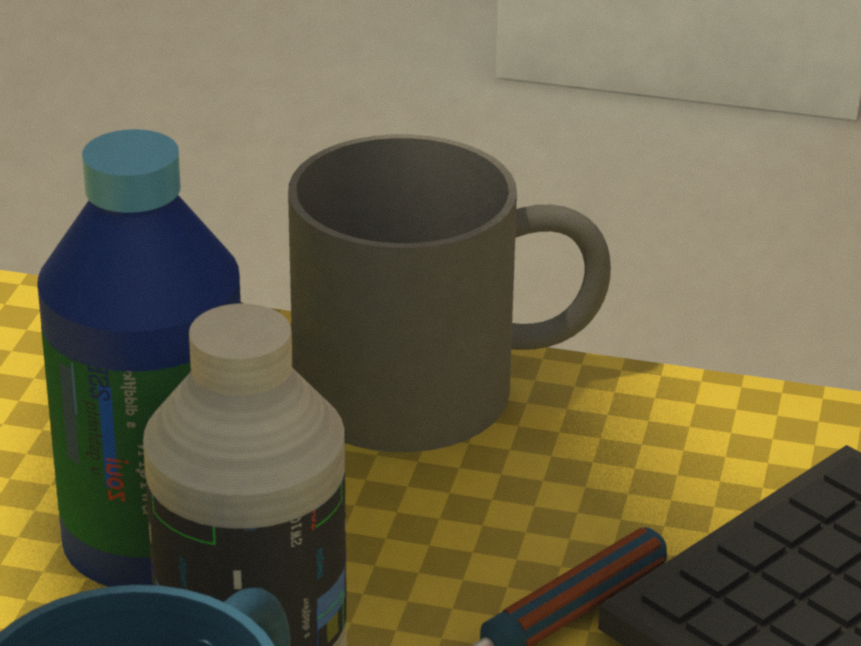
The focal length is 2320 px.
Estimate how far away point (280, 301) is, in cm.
206.1
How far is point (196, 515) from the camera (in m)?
0.688
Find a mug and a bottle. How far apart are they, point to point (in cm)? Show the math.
Mug: pixel (418, 303), depth ≈ 81.1 cm
Bottle: pixel (121, 341), depth ≈ 72.2 cm
Difference across the image ≈ 9.3 cm
Depth difference = 81.1 − 72.2 = 8.9 cm
Straight-line distance = √(difference across the image² + depth difference²) = √(9.3² + 8.9²) = 12.9 cm
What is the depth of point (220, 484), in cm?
68.1
